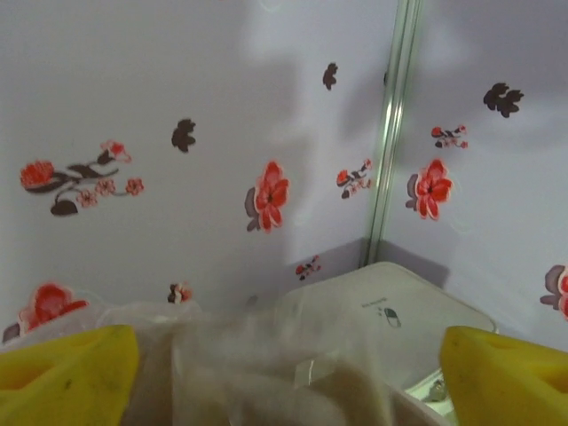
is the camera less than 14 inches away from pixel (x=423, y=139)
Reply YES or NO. NO.
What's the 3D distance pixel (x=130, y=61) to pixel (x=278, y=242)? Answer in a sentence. The distance separating pixel (x=130, y=61) and pixel (x=278, y=242) is roughly 13.9 inches.
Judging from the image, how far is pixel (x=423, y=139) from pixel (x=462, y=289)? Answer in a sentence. Between pixel (x=423, y=139) and pixel (x=462, y=289), the distance is 11.6 inches.
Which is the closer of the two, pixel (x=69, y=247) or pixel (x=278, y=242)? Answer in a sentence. Of pixel (x=69, y=247) and pixel (x=278, y=242), the shallower in depth is pixel (x=69, y=247).
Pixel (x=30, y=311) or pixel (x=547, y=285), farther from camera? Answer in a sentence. Of pixel (x=30, y=311) and pixel (x=547, y=285), the one with the larger depth is pixel (x=547, y=285).
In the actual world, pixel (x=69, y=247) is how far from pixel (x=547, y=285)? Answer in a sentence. The 3D distance between pixel (x=69, y=247) and pixel (x=547, y=285) comes to 27.0 inches.
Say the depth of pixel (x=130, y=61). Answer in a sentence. The camera sees pixel (x=130, y=61) at a depth of 14.9 inches.
